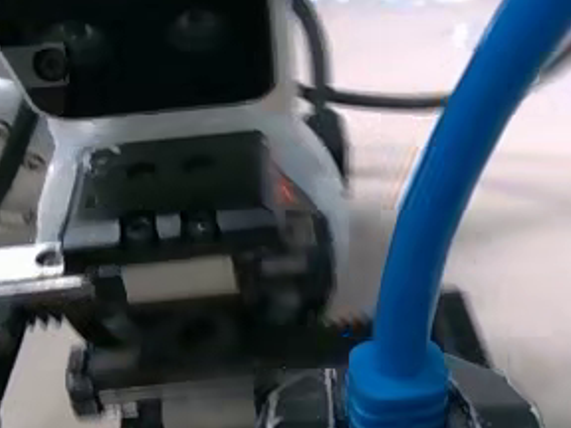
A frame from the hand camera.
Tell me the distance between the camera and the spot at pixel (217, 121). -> 143 millimetres
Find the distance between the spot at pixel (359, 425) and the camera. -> 74 millimetres
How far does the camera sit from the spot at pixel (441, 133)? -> 65 millimetres
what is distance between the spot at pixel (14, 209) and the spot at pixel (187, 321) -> 97 millimetres
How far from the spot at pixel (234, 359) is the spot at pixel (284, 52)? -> 53 millimetres
